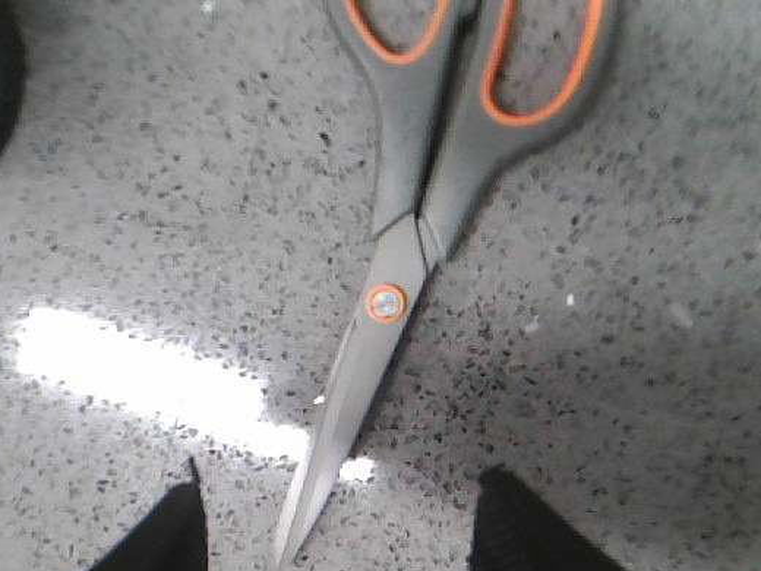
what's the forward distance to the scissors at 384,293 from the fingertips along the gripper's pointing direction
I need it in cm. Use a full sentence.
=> The approach-axis offset between the TCP and the scissors at 384,293 is 8.8 cm.
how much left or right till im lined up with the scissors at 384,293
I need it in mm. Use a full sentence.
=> The left/right gap between the gripper fingers and the scissors at 384,293 measures 11 mm to the right.
